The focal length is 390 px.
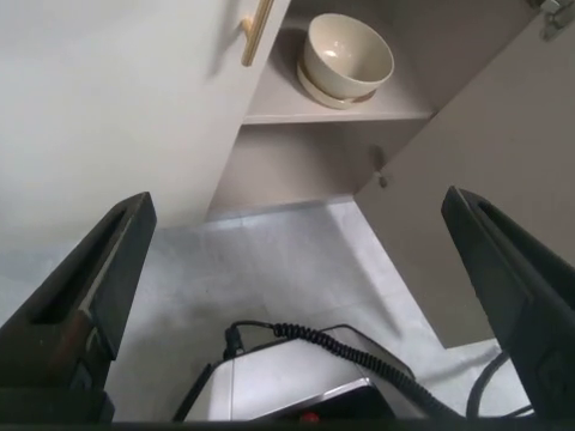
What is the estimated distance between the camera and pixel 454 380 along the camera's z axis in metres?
0.955

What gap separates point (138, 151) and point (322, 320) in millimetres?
597

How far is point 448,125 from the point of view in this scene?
67.1cm

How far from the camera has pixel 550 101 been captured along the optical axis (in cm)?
53.5

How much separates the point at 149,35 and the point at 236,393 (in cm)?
46.3

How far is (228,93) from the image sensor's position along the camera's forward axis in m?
0.455

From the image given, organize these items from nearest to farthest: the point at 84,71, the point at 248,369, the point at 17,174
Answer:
the point at 84,71 < the point at 17,174 < the point at 248,369

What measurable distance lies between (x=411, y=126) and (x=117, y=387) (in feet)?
2.410

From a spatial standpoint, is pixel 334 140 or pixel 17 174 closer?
pixel 17 174

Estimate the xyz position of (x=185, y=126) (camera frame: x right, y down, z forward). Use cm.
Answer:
(-12.6, -11.0, 47.5)

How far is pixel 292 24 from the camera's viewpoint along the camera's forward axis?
0.674 metres

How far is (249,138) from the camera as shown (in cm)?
87.0

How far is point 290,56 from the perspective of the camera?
2.078 ft

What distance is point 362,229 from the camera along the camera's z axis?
1068 mm

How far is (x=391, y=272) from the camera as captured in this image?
1.035 meters

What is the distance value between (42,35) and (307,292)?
29.25 inches

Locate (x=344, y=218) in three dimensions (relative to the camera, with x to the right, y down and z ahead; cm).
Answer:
(15.3, 0.9, 106.0)

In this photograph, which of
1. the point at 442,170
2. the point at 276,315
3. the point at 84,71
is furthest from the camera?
the point at 276,315

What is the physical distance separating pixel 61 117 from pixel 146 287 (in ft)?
1.560

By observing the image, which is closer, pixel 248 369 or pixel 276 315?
pixel 248 369

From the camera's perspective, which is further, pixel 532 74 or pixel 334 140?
pixel 334 140

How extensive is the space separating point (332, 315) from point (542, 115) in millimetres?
586

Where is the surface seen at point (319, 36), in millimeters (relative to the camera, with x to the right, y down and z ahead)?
(49, -278, 607)
